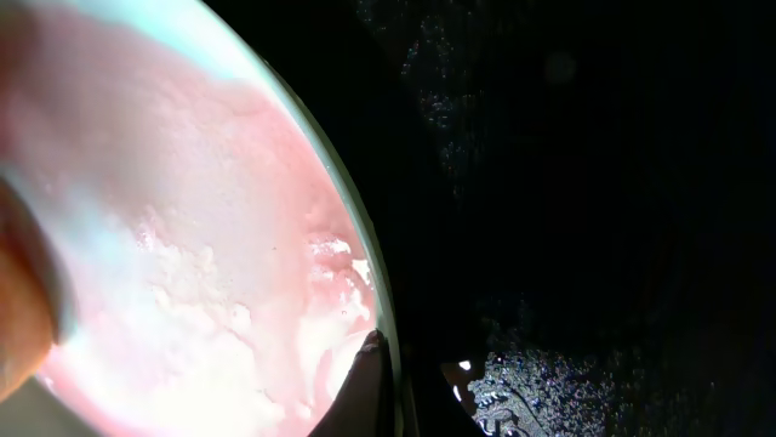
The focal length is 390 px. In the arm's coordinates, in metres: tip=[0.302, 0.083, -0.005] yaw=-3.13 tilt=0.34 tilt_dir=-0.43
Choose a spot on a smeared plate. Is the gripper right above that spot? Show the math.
Smeared plate: at (183, 279)
Spot straight below the gripper: (392, 344)
Gap right in the picture ≈ -0.064 m
Gap up in the picture ≈ 0.010 m
Picture right, in the arm's axes = (cos(yaw), sin(yaw)) = (cos(-3.13), sin(-3.13)) = (-1.000, -0.012)
Picture up, in the arm's axes = (-sin(yaw), cos(yaw)) = (0.012, -1.000)
Move = gap right × picture right + gap up × picture up = -0.064 × (-1.000, -0.012) + 0.010 × (0.012, -1.000) = (0.064, -0.009) m
Goal = tip + move = (0.302, 0.083) + (0.064, -0.009) = (0.366, 0.074) m
Length of the move = √(0.064² + (-0.009)²) = 0.065 m
Lined up (within 0.02 m)? 0.065 ≥ 0.02, so no
